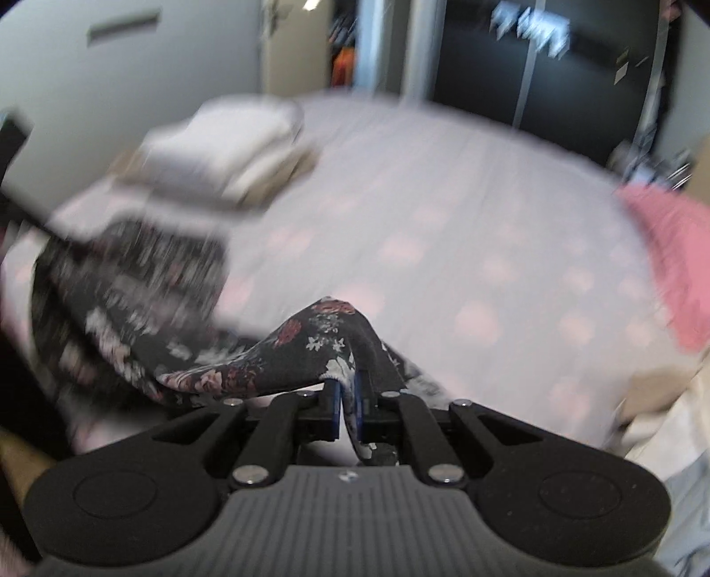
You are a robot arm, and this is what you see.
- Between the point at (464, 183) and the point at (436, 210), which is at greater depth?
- the point at (464, 183)
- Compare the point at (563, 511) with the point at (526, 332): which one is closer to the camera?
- the point at (563, 511)
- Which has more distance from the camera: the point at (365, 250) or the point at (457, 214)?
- the point at (457, 214)
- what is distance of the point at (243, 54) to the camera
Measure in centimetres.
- 160.7cm
